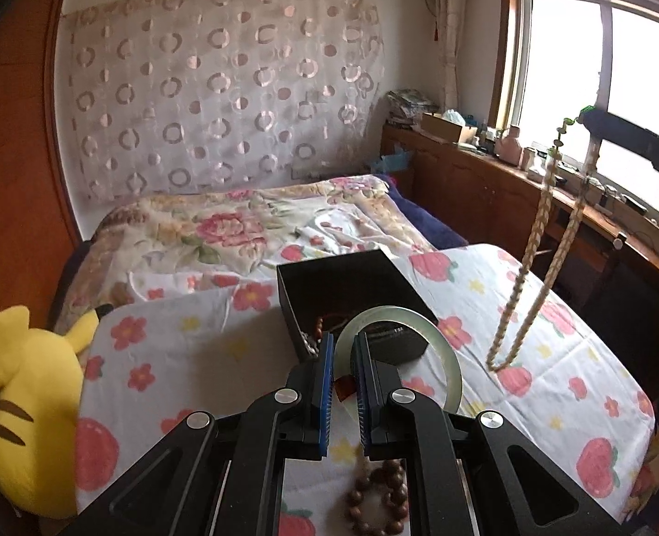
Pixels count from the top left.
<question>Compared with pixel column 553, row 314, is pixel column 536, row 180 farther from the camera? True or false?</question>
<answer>True</answer>
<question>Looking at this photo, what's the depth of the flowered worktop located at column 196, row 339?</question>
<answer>I'd say 11.3 in.</answer>
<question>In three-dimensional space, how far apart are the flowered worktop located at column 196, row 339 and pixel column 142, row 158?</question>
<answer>roughly 73.5 in</answer>
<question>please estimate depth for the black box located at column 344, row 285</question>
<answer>That's 13.7 in.</answer>
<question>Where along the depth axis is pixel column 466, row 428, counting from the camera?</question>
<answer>Pixel column 466, row 428 sits about 2.7 in away.</answer>
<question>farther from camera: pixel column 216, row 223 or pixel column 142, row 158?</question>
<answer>Pixel column 142, row 158, I'd say.</answer>
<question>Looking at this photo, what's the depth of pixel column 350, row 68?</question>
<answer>Approximately 67.2 in.</answer>
